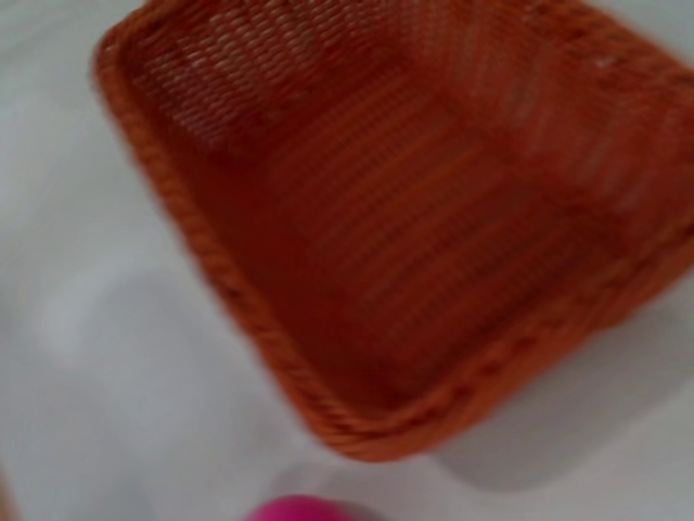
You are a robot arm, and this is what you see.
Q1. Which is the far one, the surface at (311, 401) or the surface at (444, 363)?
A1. The surface at (444, 363) is more distant.

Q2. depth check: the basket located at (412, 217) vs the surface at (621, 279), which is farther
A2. The basket located at (412, 217) is the farther one.

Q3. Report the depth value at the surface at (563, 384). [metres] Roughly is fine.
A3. Maybe 0.30 m.

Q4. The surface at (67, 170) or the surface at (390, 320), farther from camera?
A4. My answer is the surface at (67, 170).

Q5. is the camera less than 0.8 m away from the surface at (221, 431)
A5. Yes.

